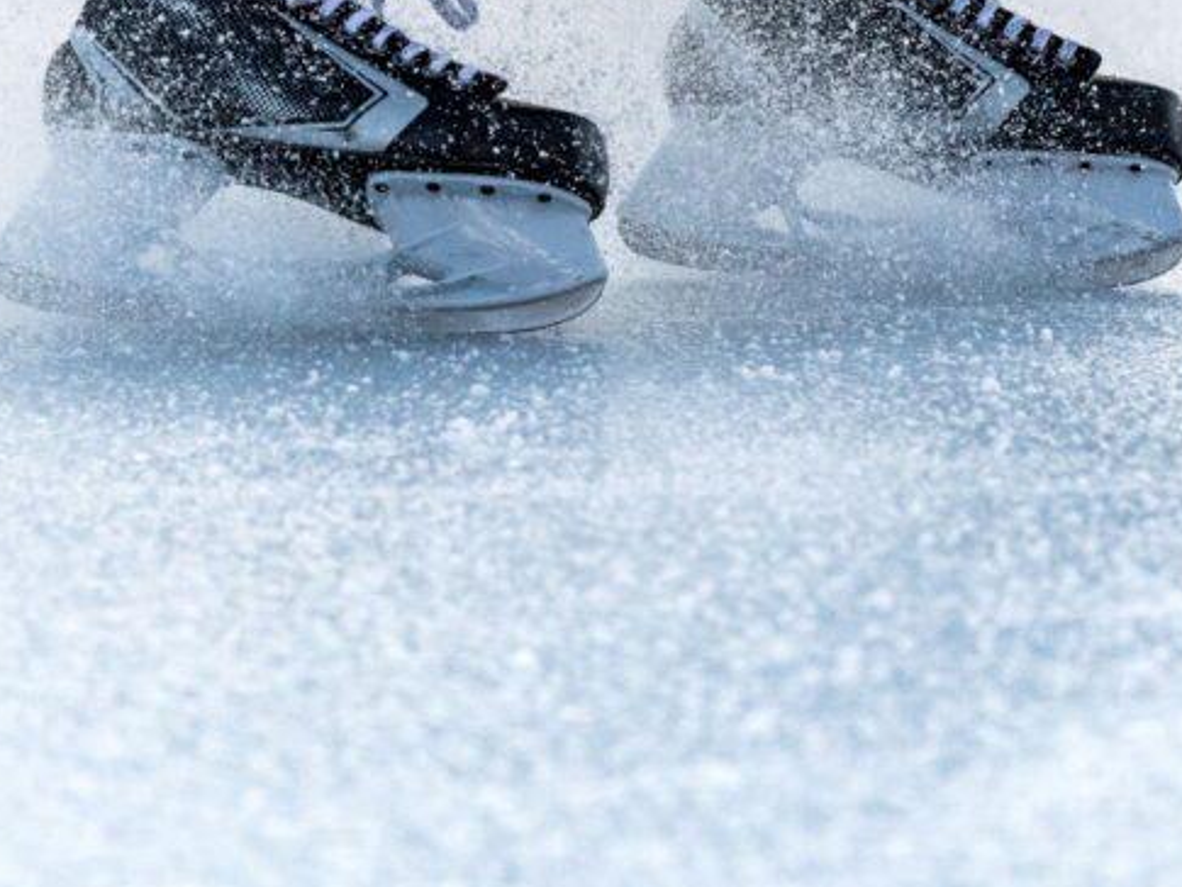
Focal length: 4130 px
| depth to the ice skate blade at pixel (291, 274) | 2.0 meters |
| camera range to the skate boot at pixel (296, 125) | 2.0 meters |
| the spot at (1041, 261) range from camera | 2.1 meters |
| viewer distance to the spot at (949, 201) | 2.2 meters |
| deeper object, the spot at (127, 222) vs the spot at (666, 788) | the spot at (127, 222) |
